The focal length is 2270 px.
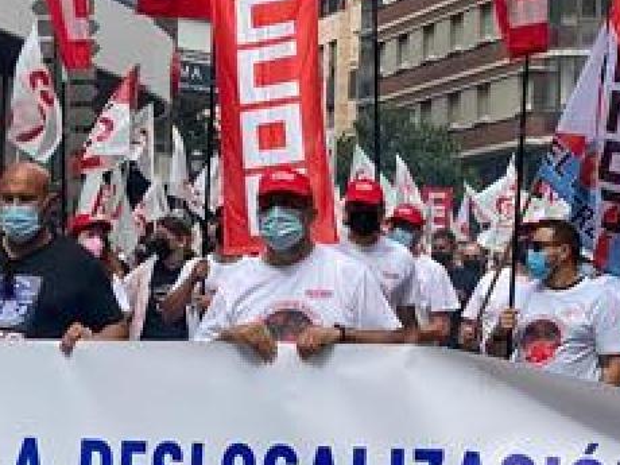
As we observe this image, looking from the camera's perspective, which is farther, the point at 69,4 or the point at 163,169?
the point at 163,169

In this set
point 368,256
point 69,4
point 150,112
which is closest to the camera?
point 368,256

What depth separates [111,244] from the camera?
16757 millimetres

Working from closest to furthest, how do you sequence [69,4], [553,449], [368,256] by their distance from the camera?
[553,449] → [368,256] → [69,4]

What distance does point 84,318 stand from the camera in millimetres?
7797

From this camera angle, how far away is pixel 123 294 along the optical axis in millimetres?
15059

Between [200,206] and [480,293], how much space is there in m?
11.1

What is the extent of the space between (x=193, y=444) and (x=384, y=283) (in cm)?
321

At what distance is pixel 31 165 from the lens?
27.0 ft

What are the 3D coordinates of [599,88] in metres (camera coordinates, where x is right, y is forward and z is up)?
(1.87, 14.84, 0.93)

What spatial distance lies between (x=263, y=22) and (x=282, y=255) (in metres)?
5.47

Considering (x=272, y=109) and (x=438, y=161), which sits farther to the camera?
(x=438, y=161)

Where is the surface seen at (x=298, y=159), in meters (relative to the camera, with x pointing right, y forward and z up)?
(-0.06, 12.34, 0.40)

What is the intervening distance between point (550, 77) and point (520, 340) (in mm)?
64613

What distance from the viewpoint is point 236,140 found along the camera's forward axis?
497 inches

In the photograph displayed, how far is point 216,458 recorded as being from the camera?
7260 mm

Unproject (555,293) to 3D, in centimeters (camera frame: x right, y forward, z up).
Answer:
(105, 981, -26)

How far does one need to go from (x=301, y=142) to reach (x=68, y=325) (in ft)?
15.7

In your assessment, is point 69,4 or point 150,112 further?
point 150,112

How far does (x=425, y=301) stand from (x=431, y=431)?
4.56 meters

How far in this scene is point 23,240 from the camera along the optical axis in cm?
786

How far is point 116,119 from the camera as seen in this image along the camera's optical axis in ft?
63.5

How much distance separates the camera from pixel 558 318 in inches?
383
